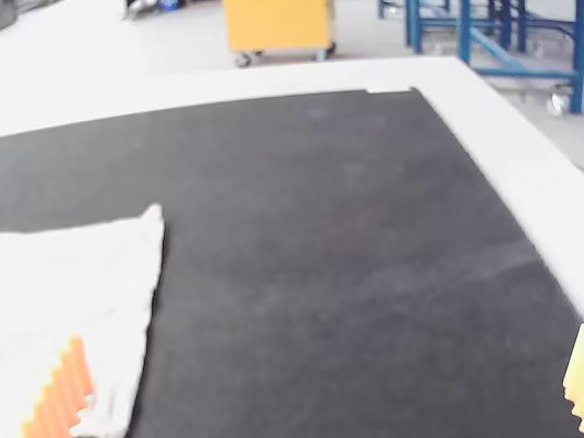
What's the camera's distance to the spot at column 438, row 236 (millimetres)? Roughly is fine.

506 millimeters

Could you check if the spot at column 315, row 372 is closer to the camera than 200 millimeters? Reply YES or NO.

NO

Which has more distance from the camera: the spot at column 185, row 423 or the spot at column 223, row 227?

the spot at column 223, row 227

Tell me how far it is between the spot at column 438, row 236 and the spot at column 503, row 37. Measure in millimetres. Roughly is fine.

3990 millimeters

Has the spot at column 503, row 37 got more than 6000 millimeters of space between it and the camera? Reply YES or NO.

NO

